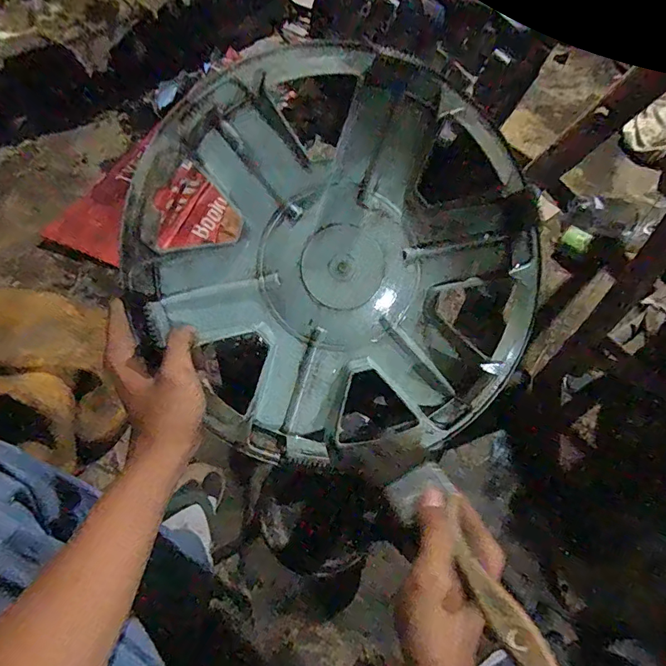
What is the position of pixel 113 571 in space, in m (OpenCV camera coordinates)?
(-0.158, 0.171, 0.315)

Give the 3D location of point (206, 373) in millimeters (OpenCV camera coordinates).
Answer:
(-106, 34, 370)

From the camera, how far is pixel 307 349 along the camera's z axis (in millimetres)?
397

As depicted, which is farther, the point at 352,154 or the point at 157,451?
the point at 352,154

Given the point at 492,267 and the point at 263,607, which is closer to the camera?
the point at 492,267

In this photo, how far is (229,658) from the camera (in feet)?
2.15

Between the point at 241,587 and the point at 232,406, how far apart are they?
47.8 centimetres

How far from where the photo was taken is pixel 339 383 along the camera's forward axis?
1.321 feet

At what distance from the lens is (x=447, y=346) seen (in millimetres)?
408

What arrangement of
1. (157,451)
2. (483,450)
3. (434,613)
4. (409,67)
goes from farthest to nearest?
(483,450), (409,67), (157,451), (434,613)

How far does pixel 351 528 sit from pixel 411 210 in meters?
0.56

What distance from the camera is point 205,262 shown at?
374mm

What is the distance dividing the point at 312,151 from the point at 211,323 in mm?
173

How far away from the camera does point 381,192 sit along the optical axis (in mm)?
389

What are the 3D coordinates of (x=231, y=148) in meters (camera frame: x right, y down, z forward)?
(-0.084, -0.153, 0.366)

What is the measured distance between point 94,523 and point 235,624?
0.48m

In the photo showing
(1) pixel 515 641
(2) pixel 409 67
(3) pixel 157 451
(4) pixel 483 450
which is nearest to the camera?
(1) pixel 515 641

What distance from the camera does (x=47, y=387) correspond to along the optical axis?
0.76m

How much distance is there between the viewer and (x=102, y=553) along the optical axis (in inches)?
12.29

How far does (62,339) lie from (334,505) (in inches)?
22.00

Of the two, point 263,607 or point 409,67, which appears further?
point 263,607

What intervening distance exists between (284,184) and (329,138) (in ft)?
0.18

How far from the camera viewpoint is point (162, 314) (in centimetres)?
36.4
